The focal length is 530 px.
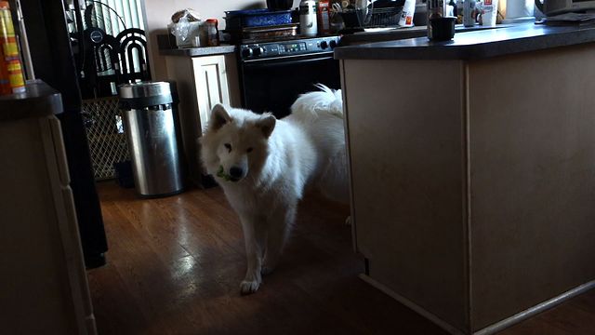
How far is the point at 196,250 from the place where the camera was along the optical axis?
2.54 metres

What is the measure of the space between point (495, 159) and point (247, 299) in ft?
3.45

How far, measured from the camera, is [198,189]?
11.8ft

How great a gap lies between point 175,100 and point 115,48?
85 centimetres

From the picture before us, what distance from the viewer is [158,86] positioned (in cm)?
338

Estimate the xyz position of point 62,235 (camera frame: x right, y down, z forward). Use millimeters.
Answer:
(-572, 167, 1304)

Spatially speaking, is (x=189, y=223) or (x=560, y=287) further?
(x=189, y=223)

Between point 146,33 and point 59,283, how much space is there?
2829 millimetres

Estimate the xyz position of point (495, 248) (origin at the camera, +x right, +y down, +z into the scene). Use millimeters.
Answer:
(605, 248, 1631)

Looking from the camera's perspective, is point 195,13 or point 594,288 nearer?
point 594,288

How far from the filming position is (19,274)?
4.17ft

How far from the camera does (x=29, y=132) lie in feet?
4.01

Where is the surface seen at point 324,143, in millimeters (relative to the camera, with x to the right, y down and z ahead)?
(128, -111, 2502)

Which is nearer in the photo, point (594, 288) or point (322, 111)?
point (594, 288)

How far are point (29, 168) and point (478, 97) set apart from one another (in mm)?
1160

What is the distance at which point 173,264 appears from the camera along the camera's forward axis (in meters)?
2.40

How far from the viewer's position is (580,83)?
170 cm

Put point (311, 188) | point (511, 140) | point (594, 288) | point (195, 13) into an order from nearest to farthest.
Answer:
point (511, 140)
point (594, 288)
point (311, 188)
point (195, 13)

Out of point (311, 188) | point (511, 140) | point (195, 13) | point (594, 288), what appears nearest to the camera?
point (511, 140)

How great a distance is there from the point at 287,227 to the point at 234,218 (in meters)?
0.75

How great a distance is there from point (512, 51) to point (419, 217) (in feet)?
1.90

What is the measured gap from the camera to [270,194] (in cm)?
216

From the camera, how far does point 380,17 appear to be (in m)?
3.86
